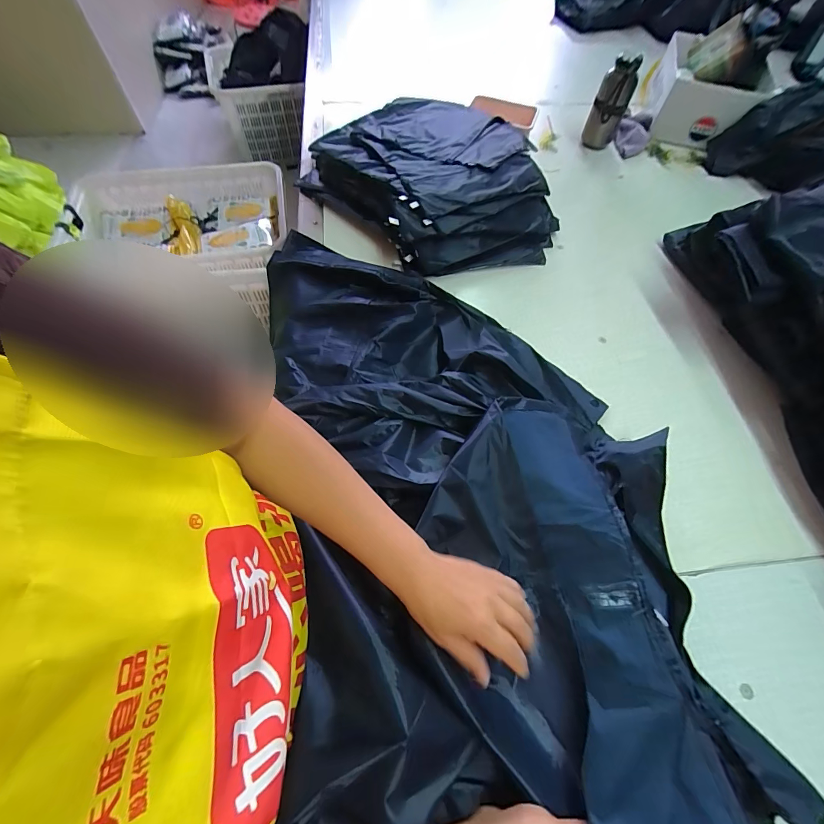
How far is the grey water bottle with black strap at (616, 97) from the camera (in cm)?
86.1
